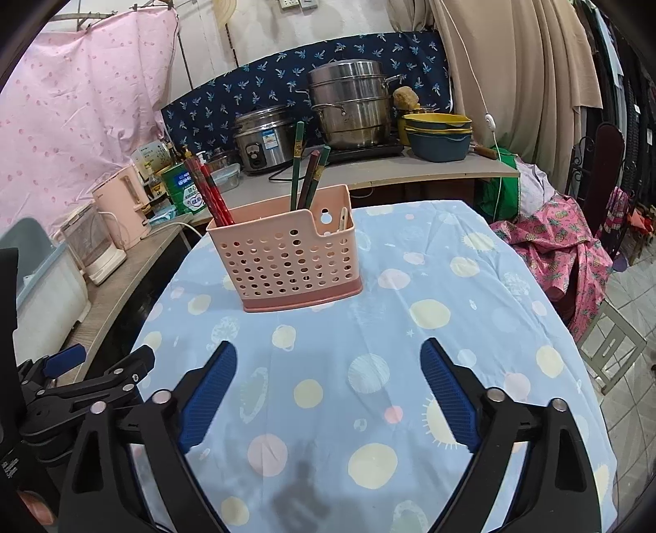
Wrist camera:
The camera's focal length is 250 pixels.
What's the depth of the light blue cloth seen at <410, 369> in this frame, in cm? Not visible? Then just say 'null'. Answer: 25.6 centimetres
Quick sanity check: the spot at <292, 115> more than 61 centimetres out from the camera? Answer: yes
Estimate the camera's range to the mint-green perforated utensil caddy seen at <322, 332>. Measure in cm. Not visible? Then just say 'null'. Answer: null
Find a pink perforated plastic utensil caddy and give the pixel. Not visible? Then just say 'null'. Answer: <287, 262>
